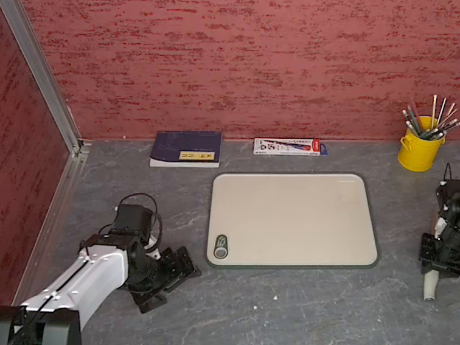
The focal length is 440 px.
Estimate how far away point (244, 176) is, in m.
1.153
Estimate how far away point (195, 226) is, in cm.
105.9
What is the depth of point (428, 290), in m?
0.933
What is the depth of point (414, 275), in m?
0.984
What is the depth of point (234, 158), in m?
1.205
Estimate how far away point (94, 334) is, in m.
0.892
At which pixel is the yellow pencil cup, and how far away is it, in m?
(418, 153), 1.141 m
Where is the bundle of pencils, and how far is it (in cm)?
(443, 117), 110.6 cm
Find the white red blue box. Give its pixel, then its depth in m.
(274, 146), 1.202 m
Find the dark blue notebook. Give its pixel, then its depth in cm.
(170, 148), 120.9 cm
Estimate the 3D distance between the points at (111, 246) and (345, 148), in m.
0.761
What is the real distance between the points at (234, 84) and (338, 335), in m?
0.647
